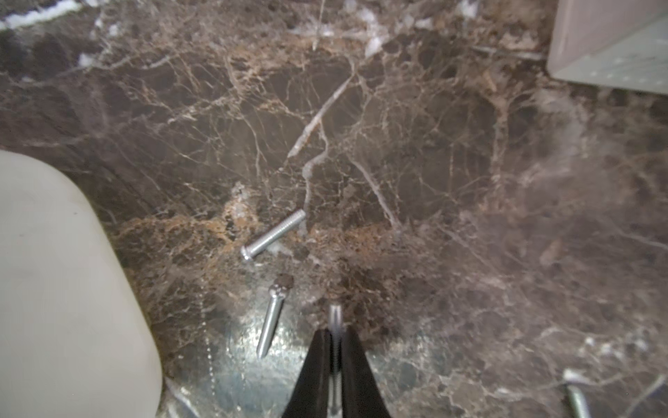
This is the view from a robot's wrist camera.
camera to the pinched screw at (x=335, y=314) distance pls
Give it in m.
0.110
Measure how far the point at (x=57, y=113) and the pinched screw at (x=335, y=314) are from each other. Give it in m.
0.163
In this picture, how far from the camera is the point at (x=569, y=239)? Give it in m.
0.107
